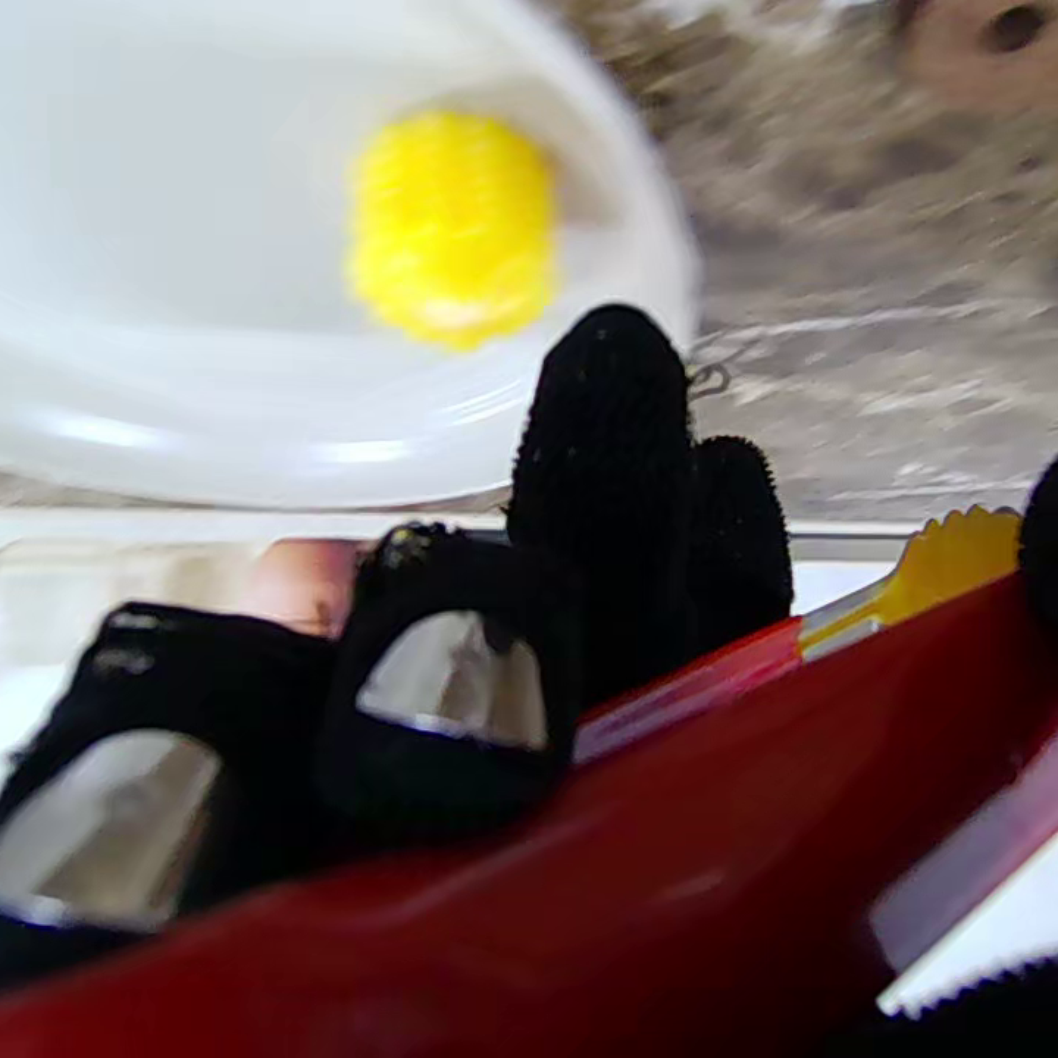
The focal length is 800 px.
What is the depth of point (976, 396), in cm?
30.0
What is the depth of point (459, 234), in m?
0.157
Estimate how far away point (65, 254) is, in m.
0.211
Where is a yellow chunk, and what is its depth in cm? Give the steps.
Position in the image: (450, 254)
Edge pixels: (444, 346), (464, 113)
Span in the image = sqrt((464 - 444)**2 + (346 - 113)**2) = 234 px
Physical span ~ 4.6 cm
Depth = focal length * physical span / span in the image = 800 * 4.6 / 234 = 15.7 cm
